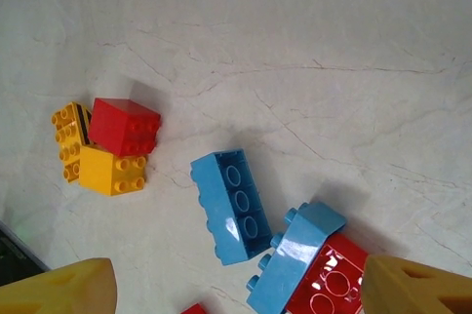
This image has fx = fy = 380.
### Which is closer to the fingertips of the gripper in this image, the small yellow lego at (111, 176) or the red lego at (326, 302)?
red lego

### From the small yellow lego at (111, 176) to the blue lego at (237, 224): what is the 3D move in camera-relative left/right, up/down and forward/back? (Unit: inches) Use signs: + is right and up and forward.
(3.5, -0.8, -2.3)

